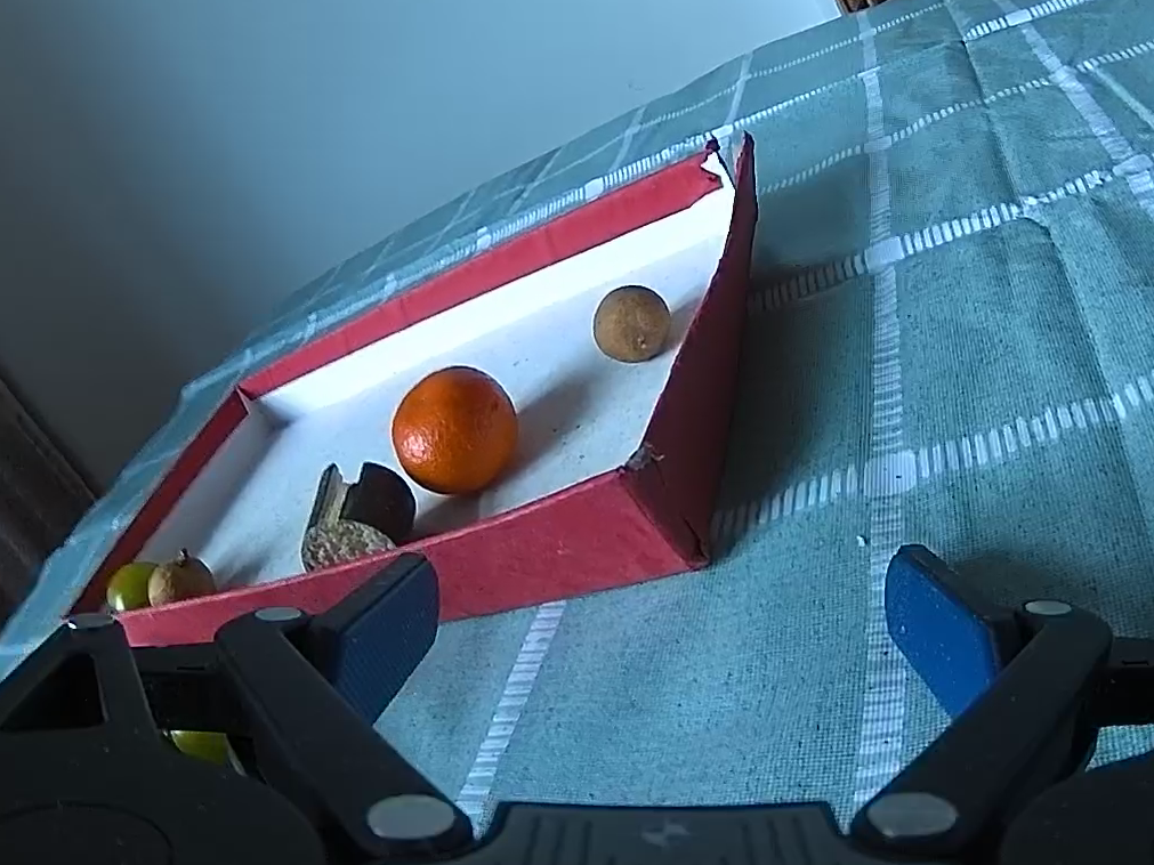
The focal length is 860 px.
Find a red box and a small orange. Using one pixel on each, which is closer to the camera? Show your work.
Red box: at (630, 520), depth ≈ 19.2 cm
Small orange: at (453, 422), depth ≈ 27.0 cm
Comparison: 19.2 < 27.0
Answer: red box
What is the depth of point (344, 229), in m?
0.95
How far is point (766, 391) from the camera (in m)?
0.25
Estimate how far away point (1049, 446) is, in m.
0.17
